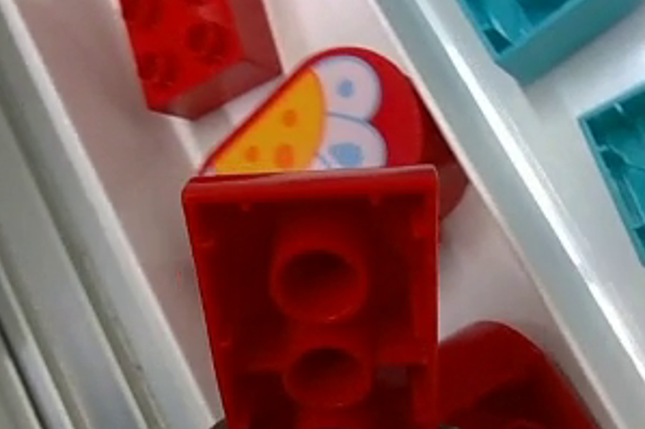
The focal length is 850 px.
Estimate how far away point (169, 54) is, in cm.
20.8
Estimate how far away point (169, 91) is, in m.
0.211
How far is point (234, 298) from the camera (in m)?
0.123
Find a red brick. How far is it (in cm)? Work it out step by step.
Position in the image: (322, 354)
Endpoints: (212, 350), (435, 346)
Apparent size = sqrt((435 - 212)^2 + (350 - 346)^2) = 223 px
Real size: about 3.3 cm
Distance = focal length * real size / apparent size = 850 * 3.3 / 223 = 12.6 cm
